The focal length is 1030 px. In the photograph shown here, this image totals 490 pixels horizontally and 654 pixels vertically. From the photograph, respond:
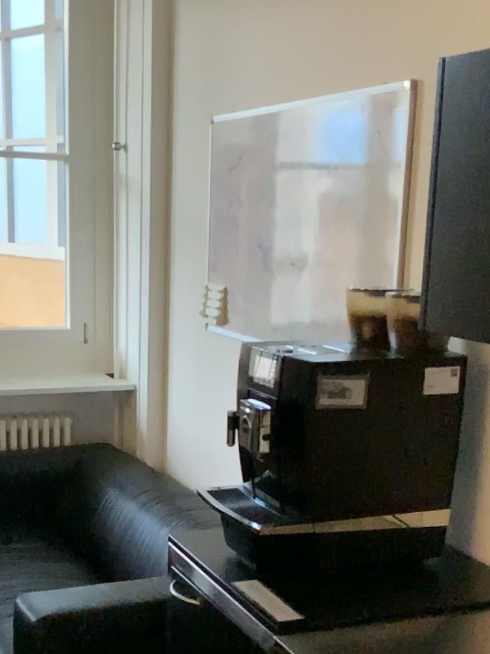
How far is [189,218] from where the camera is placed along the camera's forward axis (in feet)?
12.5

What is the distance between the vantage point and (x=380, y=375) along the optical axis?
6.79 ft

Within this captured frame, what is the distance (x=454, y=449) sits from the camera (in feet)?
7.22

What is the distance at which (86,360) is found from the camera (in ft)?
14.8

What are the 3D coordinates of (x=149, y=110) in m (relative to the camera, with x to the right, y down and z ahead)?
(-0.36, -0.82, 4.04)

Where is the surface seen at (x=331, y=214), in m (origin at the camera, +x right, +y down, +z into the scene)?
(0.23, -0.29, 2.75)

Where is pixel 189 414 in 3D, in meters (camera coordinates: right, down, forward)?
(-0.21, 0.33, 3.87)

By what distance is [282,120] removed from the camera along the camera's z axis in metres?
3.06

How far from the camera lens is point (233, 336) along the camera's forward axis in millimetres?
3453

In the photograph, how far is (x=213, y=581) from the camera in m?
2.16

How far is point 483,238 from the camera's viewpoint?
1.65 m

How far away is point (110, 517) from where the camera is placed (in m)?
3.43
